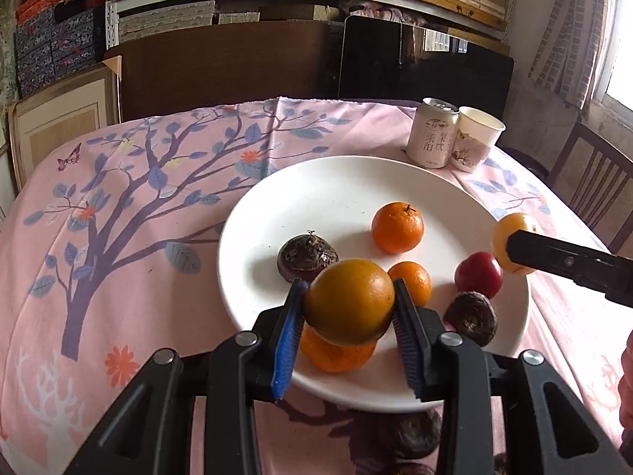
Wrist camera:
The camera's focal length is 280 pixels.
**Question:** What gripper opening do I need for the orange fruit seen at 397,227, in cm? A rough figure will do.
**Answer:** around 5 cm

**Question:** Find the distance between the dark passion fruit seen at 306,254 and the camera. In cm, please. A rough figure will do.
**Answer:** around 19 cm

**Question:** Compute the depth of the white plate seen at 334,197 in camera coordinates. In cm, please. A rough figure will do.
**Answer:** around 28 cm

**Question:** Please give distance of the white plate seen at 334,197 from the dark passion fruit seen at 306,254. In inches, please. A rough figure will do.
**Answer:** around 4 in

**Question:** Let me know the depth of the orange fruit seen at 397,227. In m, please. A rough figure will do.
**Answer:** around 0.22 m

